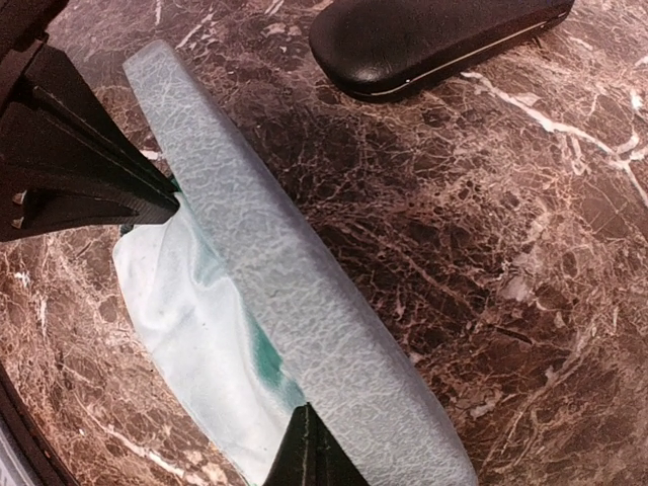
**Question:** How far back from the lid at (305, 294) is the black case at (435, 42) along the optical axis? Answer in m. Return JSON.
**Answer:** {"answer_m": 0.06}

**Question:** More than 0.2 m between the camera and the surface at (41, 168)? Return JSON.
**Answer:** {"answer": false}

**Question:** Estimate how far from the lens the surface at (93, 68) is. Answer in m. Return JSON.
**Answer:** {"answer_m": 0.25}

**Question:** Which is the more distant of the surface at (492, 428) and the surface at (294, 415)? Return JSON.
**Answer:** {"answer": "surface at (492, 428)"}

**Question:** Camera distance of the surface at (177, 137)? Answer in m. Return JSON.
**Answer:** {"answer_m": 0.08}

